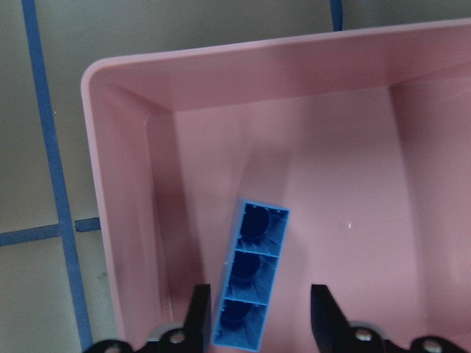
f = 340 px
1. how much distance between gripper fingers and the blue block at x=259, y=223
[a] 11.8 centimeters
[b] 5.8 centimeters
[a] 11.8 centimeters
